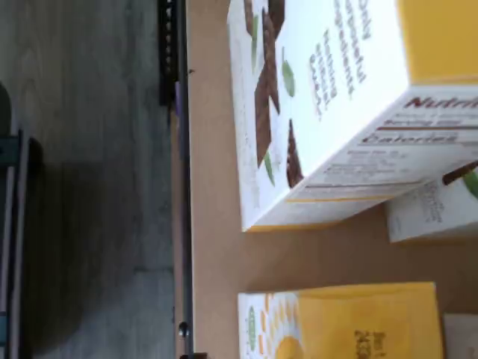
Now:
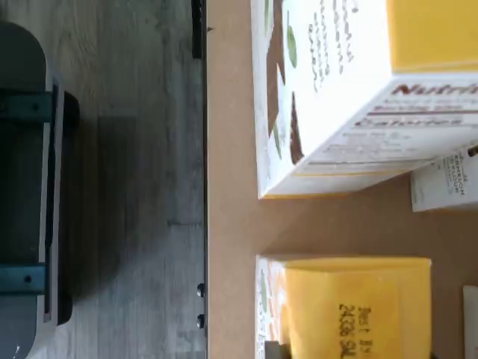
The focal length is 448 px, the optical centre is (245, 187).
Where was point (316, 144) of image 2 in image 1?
[317, 164]
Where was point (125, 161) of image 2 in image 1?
[90, 208]
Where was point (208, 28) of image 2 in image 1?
[189, 70]
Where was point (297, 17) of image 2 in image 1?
[295, 51]
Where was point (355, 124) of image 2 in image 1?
[363, 140]
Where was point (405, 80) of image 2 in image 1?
[419, 92]
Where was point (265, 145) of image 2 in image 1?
[253, 176]
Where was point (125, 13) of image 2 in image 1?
[91, 61]
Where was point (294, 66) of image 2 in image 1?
[292, 96]
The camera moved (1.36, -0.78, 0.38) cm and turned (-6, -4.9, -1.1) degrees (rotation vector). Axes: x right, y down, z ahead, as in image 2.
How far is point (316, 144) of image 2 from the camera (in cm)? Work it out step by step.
In image 1: (317, 164)
Lens distortion: small
Corrected for the turn = (317, 164) rotated by (6, 4.9, 1.1) degrees = (359, 117)
Shift in x = 359 - 316 = 43 px
Pixels from centre = 359 - 245 = 114 px
Depth = (focal length * move right - pixels from centre * move ahead) / shift = (448 * 1.36 - 114 * 0.38) / 43 = (609.28 - 43.32) / 43 = 565.96 / 43 = 13.2 cm
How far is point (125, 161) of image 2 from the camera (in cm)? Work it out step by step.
In image 1: (90, 208)
Lens distortion: small
Corrected for the turn = (90, 208) rotated by (6, 4.9, 1.1) degrees = (132, 159)
Shift in x = 132 - 125 = 7 px, too small to triangulate
Depth ≈ 98.9 cm
